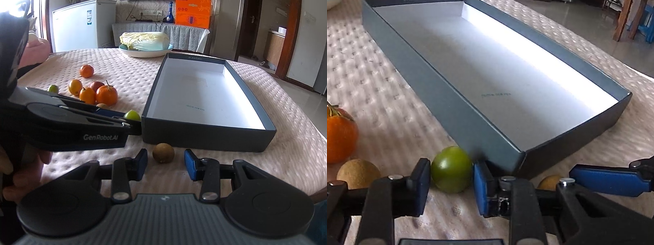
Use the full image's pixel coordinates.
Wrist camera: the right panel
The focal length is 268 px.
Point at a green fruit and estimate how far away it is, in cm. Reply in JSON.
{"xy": [451, 170], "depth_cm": 14.7}
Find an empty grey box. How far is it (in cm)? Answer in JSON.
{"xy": [490, 125], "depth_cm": 15.5}
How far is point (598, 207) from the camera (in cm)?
7.5
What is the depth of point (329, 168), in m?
0.16
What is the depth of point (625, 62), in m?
1.94
